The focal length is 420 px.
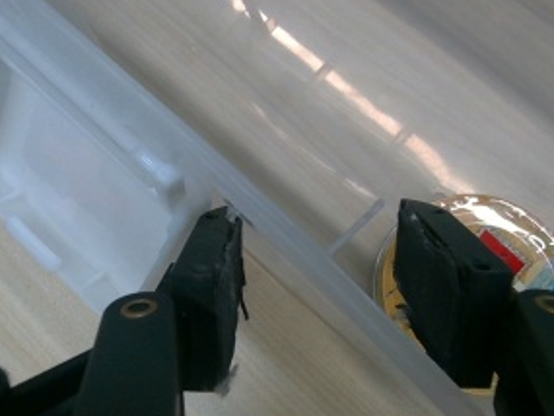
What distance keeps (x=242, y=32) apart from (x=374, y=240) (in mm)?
115

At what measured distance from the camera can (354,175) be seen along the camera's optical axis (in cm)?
18.3

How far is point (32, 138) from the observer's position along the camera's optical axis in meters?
0.18

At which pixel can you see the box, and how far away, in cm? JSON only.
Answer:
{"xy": [290, 230], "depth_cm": 17.6}

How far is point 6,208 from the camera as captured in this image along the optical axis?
18.0 centimetres

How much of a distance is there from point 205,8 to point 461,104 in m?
0.13

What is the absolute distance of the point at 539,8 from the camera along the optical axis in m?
0.20

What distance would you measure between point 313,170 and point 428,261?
4.09 inches

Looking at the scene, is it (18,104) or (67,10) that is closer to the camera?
(18,104)

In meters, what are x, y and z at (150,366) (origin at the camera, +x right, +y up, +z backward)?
(-0.017, -0.021, -0.057)

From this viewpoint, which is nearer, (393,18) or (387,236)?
(387,236)

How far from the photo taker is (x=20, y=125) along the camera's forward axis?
182 millimetres

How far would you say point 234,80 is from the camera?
0.638ft

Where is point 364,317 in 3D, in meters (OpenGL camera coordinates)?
(0.035, -0.044, -0.169)

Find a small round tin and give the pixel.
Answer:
(494,243)

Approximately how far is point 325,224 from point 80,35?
0.14 meters

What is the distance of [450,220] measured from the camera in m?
0.09

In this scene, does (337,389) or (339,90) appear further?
(339,90)

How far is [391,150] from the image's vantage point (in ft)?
0.61

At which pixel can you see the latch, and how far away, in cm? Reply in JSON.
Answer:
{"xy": [55, 181], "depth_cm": 18.0}
